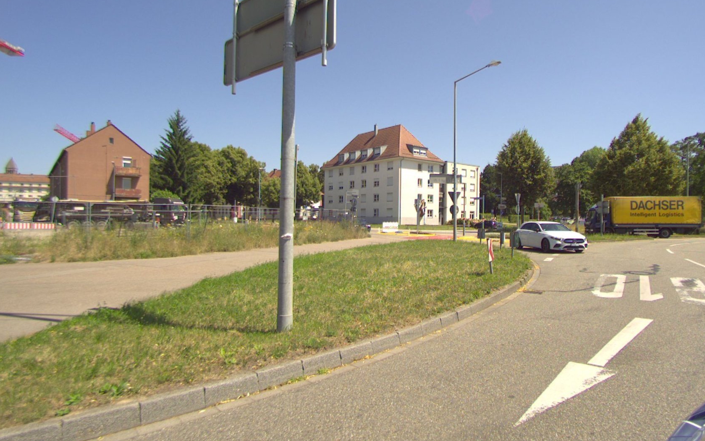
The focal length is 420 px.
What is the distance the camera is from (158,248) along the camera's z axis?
15.2m

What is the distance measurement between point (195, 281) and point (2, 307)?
3261mm

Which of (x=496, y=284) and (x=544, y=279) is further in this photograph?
(x=544, y=279)

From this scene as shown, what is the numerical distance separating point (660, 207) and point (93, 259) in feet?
137

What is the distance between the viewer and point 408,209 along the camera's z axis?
72.0m

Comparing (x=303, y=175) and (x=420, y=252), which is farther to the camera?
(x=303, y=175)

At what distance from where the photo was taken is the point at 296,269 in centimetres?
1170

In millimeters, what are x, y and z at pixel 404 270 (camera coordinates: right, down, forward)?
(1384, 1264, 11019)

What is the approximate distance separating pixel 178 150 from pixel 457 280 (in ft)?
224

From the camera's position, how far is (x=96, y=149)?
54.7 meters

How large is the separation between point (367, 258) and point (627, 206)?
3263 centimetres

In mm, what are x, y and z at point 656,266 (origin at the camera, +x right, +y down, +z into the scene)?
(9169, 1323, 12370)

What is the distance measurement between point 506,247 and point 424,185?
2260 inches

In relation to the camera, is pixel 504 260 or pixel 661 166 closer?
pixel 504 260

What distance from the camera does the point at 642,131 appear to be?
41.3m

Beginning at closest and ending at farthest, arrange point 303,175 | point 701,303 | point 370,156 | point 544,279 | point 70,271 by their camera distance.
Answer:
point 701,303, point 544,279, point 70,271, point 303,175, point 370,156

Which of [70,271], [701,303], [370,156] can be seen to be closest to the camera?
[701,303]

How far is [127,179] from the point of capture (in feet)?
187

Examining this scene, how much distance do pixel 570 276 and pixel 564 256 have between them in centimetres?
577

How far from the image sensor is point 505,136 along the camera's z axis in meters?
50.6

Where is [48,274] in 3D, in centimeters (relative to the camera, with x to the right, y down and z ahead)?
(-776, 133, 1085)

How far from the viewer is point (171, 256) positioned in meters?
15.2

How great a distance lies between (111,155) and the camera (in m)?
55.7
